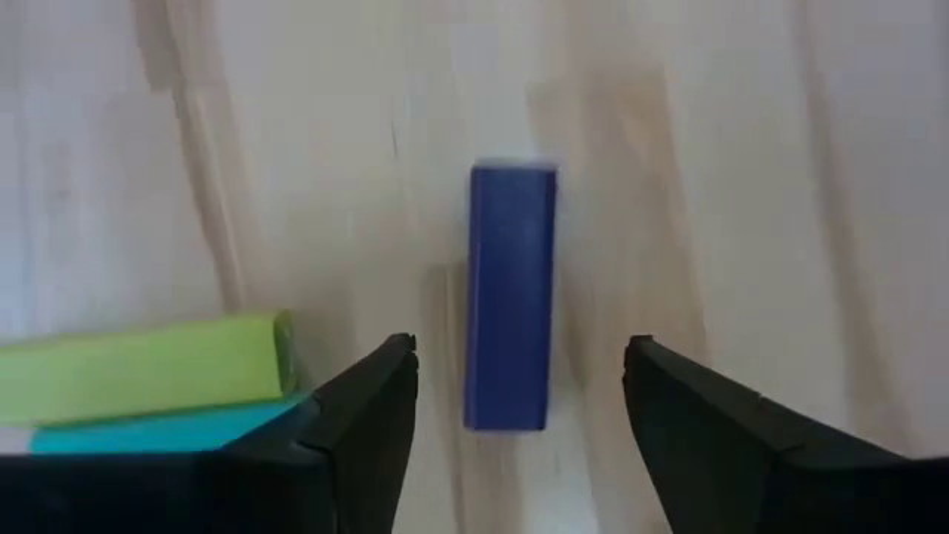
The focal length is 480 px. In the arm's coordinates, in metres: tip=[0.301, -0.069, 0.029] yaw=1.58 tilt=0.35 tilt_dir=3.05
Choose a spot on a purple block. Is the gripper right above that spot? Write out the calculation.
Purple block: pixel (510, 297)
Spot straight below the gripper: (512, 341)
Offset right in the picture ≈ 0.000 m
Offset up in the picture ≈ 0.012 m
Picture right, in the arm's axes = (cos(yaw), sin(yaw)) = (cos(1.58), sin(1.58)) = (-0.009, 1.000)
Picture up, in the arm's axes = (-sin(yaw), cos(yaw)) = (-1.000, -0.009)
Move = offset right × picture right + offset up × picture up = 0.000 × (-0.009, 1.000) + 0.012 × (-1.000, -0.009) = (-0.012, 0.000) m
Goal = tip + move = (0.301, -0.069) + (-0.012, 0.000) = (0.289, -0.069) m
Distance to move = √((-0.012)² + 0.000²) = 0.012 m
Lined up (within 0.02 m)? 0.012 < 0.02, so yes
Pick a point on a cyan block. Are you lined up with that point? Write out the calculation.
Cyan block: pixel (163, 432)
Spot straight below the gripper: (512, 341)
Offset right in the picture ≈ -0.096 m
Offset up in the picture ≈ -0.025 m
Picture right, in the arm's axes = (cos(yaw), sin(yaw)) = (cos(1.58), sin(1.58)) = (-0.009, 1.000)
Picture up, in the arm's axes = (-sin(yaw), cos(yaw)) = (-1.000, -0.009)
Move = offset right × picture right + offset up × picture up = -0.096 × (-0.009, 1.000) + (-0.025) × (-1.000, -0.009) = (0.026, -0.096) m
Goal = tip + move = (0.301, -0.069) + (0.026, -0.096) = (0.327, -0.165) m
Distance to move = √(0.026² + (-0.096)²) = 0.099 m
Lined up (within 0.02 m)? 0.099 ≥ 0.02, so no
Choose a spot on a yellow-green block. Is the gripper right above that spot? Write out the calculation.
Yellow-green block: pixel (141, 368)
Spot straight below the gripper: (512, 341)
Offset right in the picture ≈ -0.102 m
Offset up in the picture ≈ -0.007 m
Picture right, in the arm's axes = (cos(yaw), sin(yaw)) = (cos(1.58), sin(1.58)) = (-0.009, 1.000)
Picture up, in the arm's axes = (-sin(yaw), cos(yaw)) = (-1.000, -0.009)
Move = offset right × picture right + offset up × picture up = -0.102 × (-0.009, 1.000) + (-0.007) × (-1.000, -0.009) = (0.008, -0.102) m
Goal = tip + move = (0.301, -0.069) + (0.008, -0.102) = (0.309, -0.171) m
Distance to move = √(0.008² + (-0.102)²) = 0.102 m
Lined up (within 0.02 m)? 0.102 ≥ 0.02, so no
